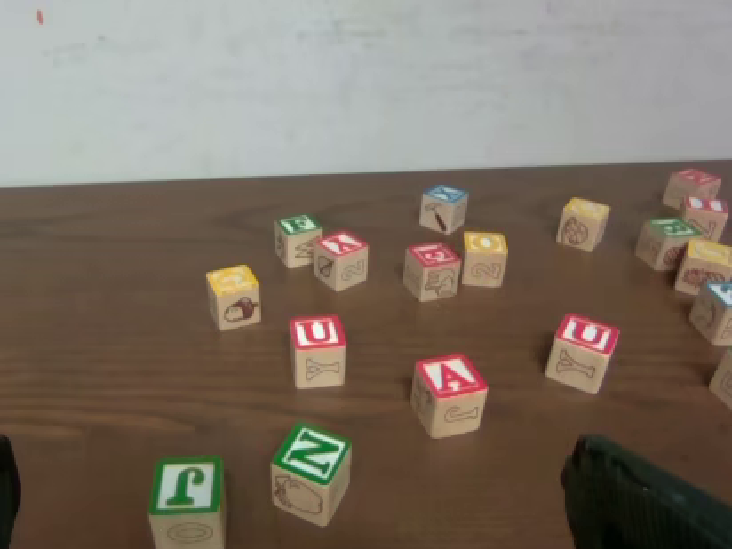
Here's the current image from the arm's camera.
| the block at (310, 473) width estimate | 3.7 cm |
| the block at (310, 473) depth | 25.7 cm |
